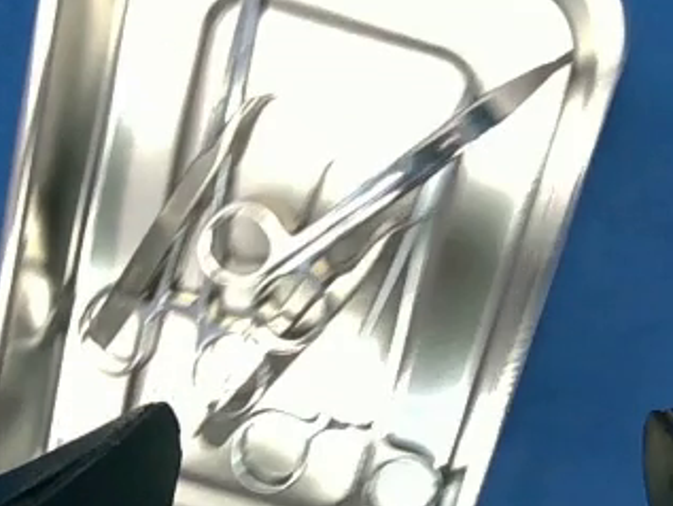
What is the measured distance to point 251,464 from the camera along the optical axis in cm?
30.8

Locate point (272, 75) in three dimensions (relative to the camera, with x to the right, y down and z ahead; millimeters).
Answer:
(-20, -58, 285)

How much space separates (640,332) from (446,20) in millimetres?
124

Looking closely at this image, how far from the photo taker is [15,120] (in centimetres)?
30.2

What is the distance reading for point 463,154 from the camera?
279 millimetres

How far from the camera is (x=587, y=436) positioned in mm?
289

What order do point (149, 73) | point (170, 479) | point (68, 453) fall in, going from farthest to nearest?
point (149, 73) > point (170, 479) > point (68, 453)

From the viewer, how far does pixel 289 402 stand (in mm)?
302

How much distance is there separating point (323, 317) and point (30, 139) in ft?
0.35

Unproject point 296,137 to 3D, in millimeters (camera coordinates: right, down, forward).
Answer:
(-13, -38, 287)

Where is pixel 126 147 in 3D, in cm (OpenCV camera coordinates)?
(-7.0, -3.5, 29.7)

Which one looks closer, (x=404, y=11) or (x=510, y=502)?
(x=404, y=11)

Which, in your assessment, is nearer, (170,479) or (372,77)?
(170,479)

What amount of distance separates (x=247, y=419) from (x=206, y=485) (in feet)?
0.10

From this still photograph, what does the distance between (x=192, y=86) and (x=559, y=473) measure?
7.31 inches

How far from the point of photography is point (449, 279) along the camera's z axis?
286 mm

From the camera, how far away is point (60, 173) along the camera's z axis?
0.28m

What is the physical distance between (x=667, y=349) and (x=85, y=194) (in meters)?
0.21

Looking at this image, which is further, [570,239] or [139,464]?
[570,239]

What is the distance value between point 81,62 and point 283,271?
0.297 feet

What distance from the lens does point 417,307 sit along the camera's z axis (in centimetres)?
28.9

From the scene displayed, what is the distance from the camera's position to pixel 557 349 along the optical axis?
0.29m

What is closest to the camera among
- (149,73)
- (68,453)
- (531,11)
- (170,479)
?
(68,453)
